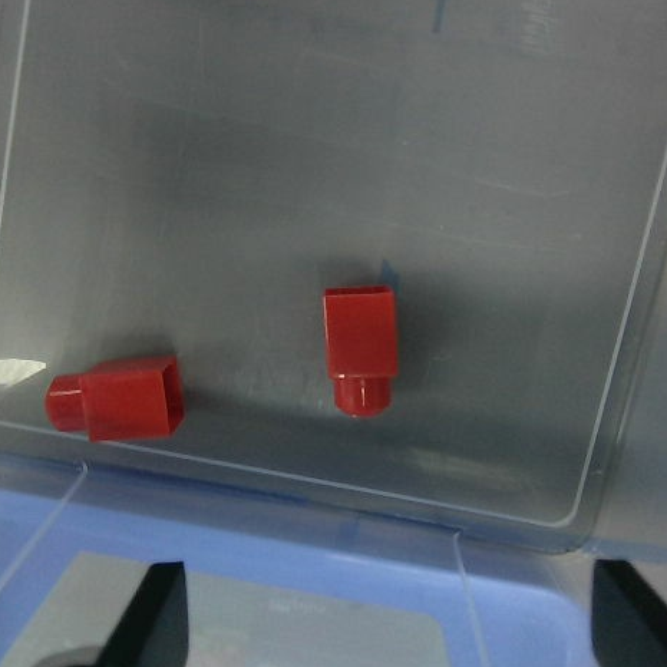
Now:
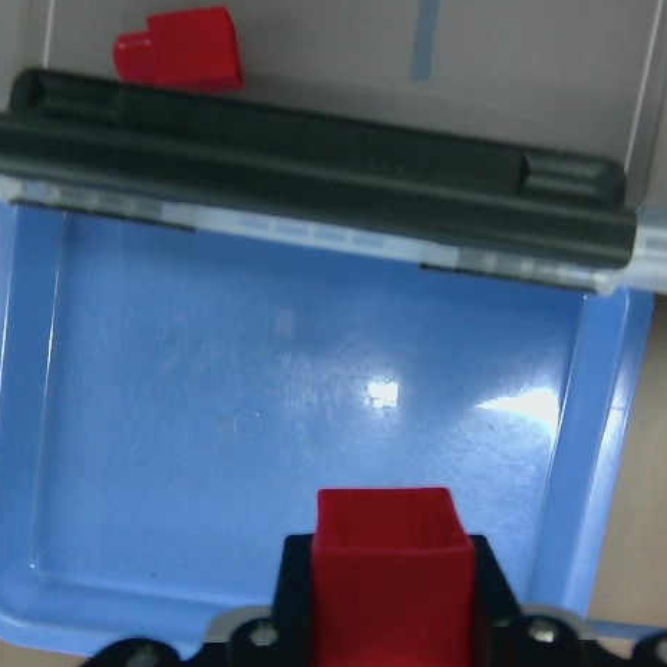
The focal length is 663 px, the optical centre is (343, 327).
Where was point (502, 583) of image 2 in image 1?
on the gripper
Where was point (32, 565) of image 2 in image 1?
out of view
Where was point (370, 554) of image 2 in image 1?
out of view
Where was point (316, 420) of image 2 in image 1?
out of view
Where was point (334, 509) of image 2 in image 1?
moved
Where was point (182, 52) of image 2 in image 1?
[117, 413]
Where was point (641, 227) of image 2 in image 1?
out of view
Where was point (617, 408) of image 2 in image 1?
out of view
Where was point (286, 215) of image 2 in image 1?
out of view
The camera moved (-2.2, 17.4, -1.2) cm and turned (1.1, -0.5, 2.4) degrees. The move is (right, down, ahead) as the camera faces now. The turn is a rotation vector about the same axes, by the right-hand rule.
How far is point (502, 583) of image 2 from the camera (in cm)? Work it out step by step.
In image 1: it moves with the camera, so can't triangulate
Depth ≈ 13.3 cm
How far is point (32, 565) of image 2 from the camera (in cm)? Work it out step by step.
In image 1: out of view, so can't triangulate
Depth ≈ 37.1 cm
